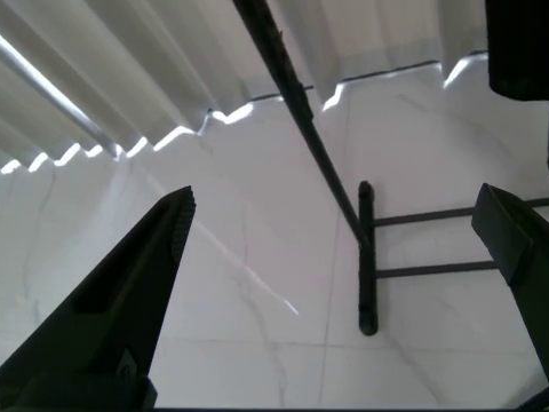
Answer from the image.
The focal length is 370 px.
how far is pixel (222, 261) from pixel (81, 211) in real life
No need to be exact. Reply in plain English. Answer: My estimate is 29 in.
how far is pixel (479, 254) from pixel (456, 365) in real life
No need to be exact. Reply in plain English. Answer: My estimate is 10 in.
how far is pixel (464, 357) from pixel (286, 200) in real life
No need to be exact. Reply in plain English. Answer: My estimate is 24 in.
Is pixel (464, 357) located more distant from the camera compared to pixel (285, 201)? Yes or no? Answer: no
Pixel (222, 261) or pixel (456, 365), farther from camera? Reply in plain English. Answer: Pixel (222, 261) is the more distant one.
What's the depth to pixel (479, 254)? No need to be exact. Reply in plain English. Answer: 31 in from the camera.
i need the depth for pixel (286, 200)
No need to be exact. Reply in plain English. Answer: Somewhere near 44 in.
